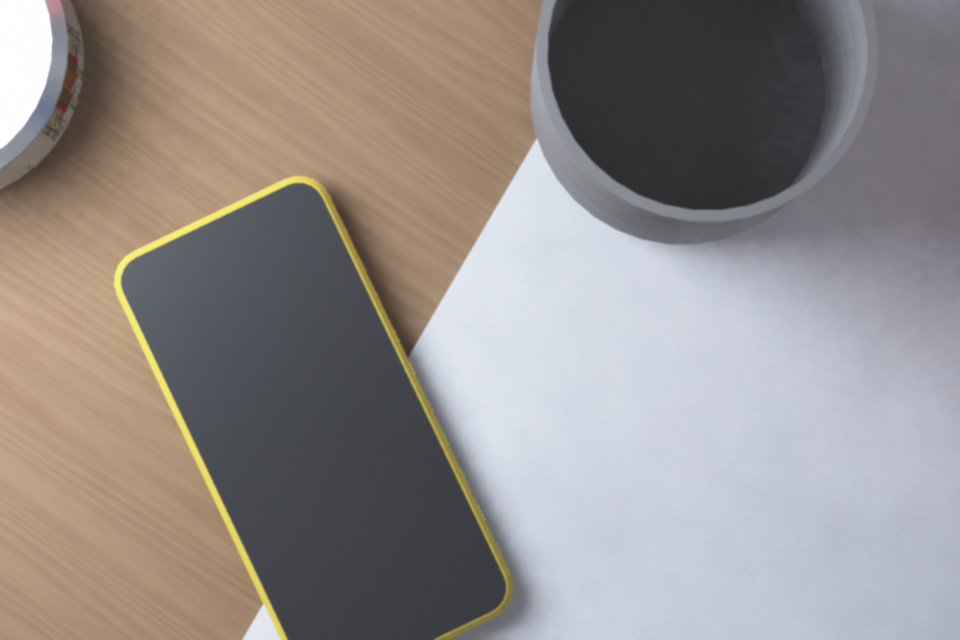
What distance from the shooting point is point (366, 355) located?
685 millimetres

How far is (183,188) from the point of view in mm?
698

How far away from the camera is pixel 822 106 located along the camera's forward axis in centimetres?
69.3

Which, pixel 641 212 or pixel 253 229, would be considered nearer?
pixel 641 212

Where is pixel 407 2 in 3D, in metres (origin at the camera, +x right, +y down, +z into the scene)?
(-0.022, -0.096, 0.700)

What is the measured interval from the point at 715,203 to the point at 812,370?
5.8 centimetres

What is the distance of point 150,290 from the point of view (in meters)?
0.686

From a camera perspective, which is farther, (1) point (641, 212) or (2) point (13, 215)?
(2) point (13, 215)

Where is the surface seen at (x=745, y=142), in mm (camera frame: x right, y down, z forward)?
(79, -53, 692)

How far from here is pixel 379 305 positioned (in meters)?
0.687

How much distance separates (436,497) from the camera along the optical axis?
2.242ft

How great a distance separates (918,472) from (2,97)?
0.952ft

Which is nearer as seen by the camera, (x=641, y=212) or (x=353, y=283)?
(x=641, y=212)

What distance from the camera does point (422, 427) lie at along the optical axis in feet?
2.245

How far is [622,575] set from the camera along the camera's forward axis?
69.1 centimetres

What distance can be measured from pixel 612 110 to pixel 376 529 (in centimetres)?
14.3

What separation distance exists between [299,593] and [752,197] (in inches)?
7.02

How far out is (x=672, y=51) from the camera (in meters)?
0.693

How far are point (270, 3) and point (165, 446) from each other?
0.450 ft

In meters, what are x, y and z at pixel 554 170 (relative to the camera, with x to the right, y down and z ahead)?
(0.022, -0.044, 0.687)

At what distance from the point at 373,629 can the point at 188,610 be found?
0.057 meters
